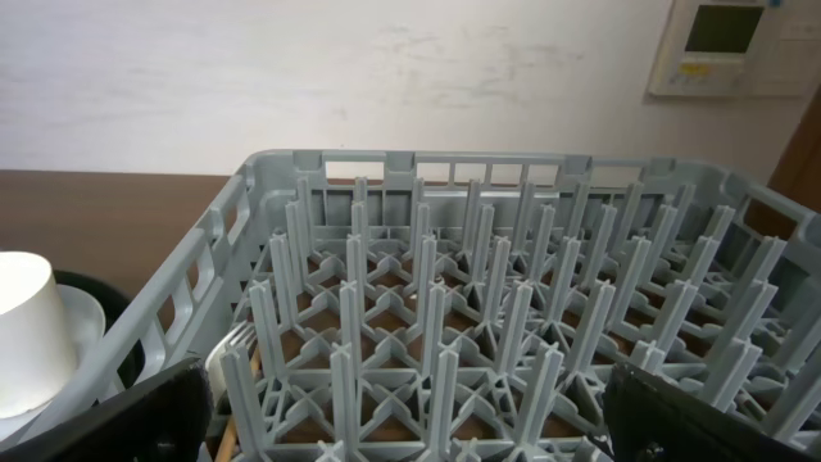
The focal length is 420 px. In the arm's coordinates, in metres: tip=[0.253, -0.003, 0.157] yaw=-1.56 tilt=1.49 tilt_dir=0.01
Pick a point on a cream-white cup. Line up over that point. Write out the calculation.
Cream-white cup: pixel (39, 354)
Where the gripper would land: below the picture
Error right in the picture ≈ -0.221 m
Error up in the picture ≈ 0.113 m
Picture right, in the arm's axes = (cos(yaw), sin(yaw)) = (cos(-1.56), sin(-1.56)) = (0.011, -1.000)
Picture up, in the arm's axes = (-sin(yaw), cos(yaw)) = (1.000, 0.011)
Move = error right × picture right + error up × picture up = -0.221 × (0.011, -1.000) + 0.113 × (1.000, 0.011) = (0.111, 0.222) m
New position = tip + move = (0.253, -0.003) + (0.111, 0.222) = (0.364, 0.219) m
Distance to move = √(0.111² + 0.222²) = 0.248 m
Lined up already (within 0.02 m)? 0.248 ≥ 0.02, so no
